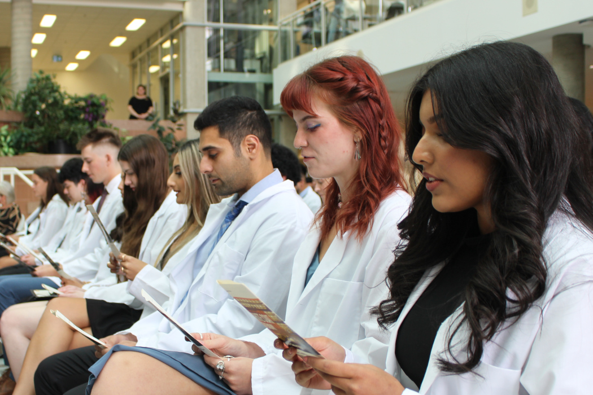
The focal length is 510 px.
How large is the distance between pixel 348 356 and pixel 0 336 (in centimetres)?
255

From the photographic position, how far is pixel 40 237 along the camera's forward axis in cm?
597

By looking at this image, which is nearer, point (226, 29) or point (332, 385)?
point (332, 385)

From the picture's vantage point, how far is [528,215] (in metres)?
1.06

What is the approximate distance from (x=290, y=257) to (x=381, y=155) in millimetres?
660

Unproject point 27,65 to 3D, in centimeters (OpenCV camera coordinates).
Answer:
(-585, -287, 1117)

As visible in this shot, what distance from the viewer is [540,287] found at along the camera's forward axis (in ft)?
3.36

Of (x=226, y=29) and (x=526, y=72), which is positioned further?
(x=226, y=29)

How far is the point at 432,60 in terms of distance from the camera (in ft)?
4.91

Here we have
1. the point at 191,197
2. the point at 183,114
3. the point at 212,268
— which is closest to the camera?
the point at 212,268

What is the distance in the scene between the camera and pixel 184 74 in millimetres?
13125

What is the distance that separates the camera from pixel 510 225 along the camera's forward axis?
1.08 meters

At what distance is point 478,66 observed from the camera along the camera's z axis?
1136mm

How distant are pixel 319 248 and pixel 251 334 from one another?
1.43 feet

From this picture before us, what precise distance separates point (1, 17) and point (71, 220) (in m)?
9.76

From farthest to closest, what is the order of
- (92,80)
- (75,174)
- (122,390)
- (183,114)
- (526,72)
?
(92,80) > (183,114) > (75,174) > (122,390) > (526,72)

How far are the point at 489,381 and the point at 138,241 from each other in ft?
9.41

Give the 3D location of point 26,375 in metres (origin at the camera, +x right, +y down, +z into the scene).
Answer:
(-1.36, 0.90, 2.58)

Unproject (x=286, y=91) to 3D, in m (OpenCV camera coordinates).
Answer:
(-0.04, -0.39, 1.89)

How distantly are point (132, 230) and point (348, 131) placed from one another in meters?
2.22

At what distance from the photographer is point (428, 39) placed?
7.51m

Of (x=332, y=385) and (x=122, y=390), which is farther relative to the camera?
(x=122, y=390)

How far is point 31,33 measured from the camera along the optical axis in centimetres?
1153
